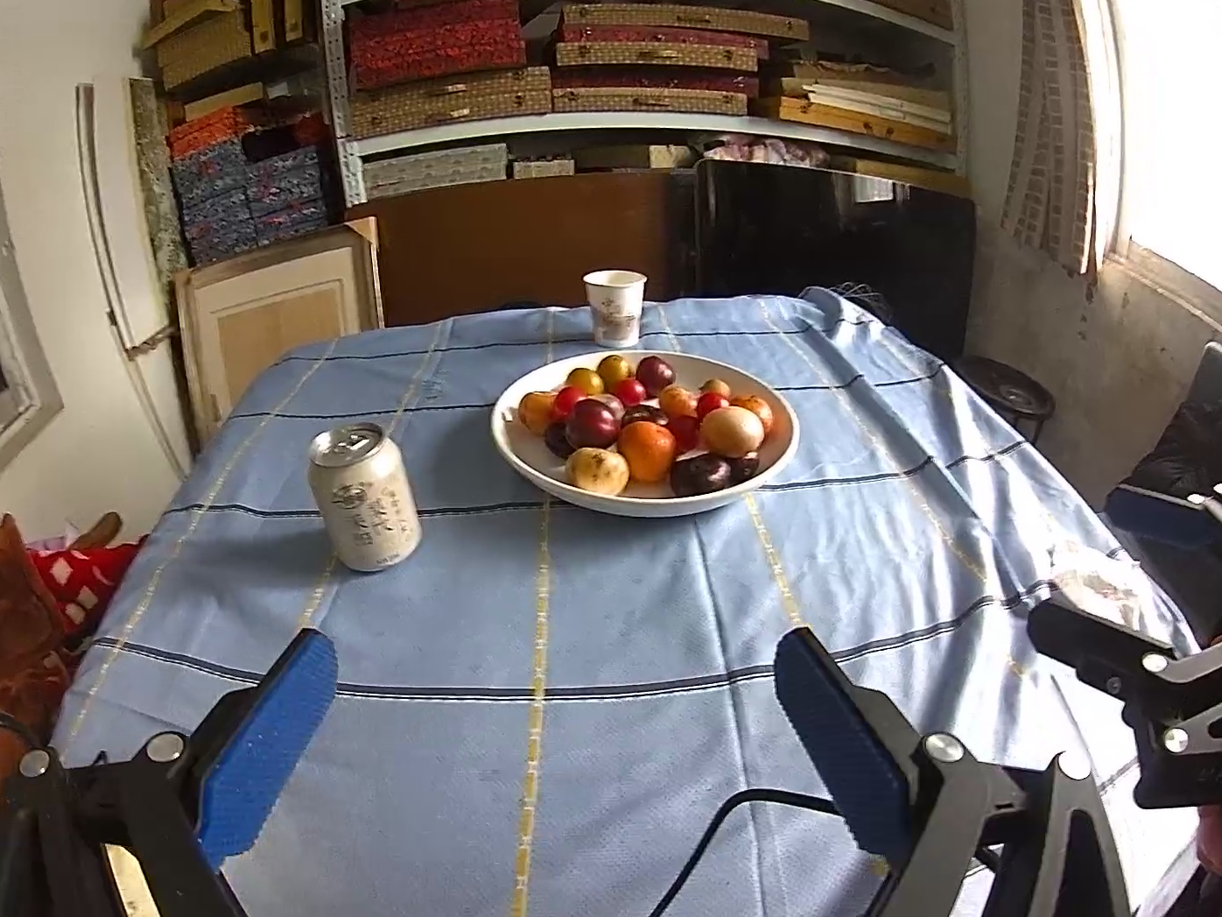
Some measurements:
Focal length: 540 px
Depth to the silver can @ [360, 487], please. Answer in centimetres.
It's roughly 32.1 centimetres from the lens.
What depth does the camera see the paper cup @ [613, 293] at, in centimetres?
Looks like 60.4 centimetres.
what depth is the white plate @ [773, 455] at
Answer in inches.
I'd estimate 15.8 inches.
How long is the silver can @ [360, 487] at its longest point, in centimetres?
Probably 10.0 centimetres.
